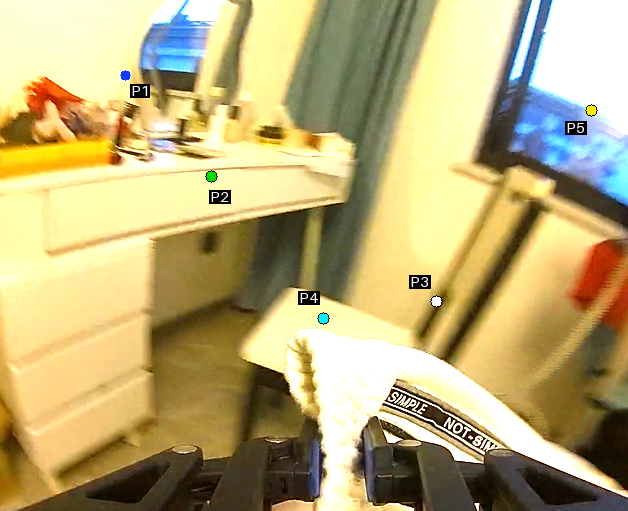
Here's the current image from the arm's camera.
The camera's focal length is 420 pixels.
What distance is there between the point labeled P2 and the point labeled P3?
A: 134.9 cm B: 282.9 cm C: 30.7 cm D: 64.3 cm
D
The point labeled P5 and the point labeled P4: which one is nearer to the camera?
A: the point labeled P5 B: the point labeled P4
B
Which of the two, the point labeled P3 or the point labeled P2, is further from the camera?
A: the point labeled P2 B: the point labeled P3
B
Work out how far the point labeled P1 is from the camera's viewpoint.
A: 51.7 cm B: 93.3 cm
B
